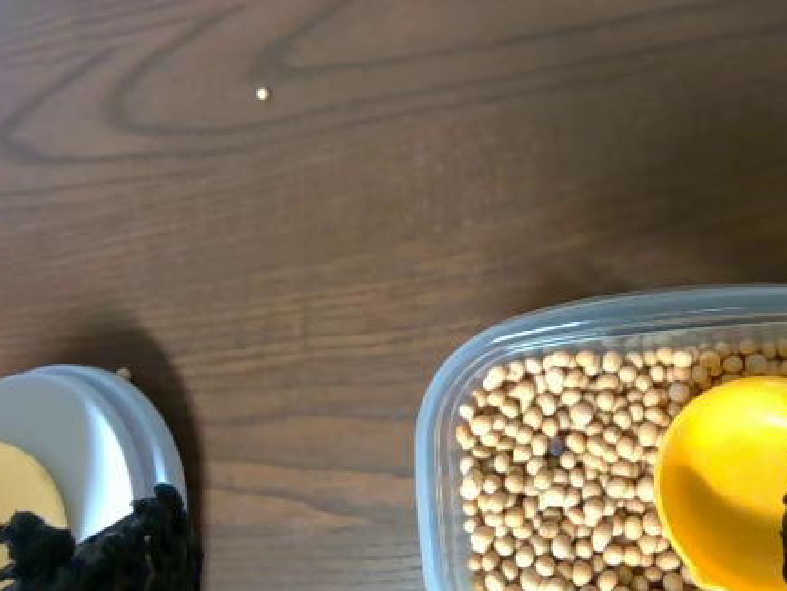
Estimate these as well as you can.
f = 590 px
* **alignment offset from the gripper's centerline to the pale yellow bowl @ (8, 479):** left: 7.7 inches / down: 3.6 inches
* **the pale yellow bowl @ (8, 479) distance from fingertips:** 9.8 inches
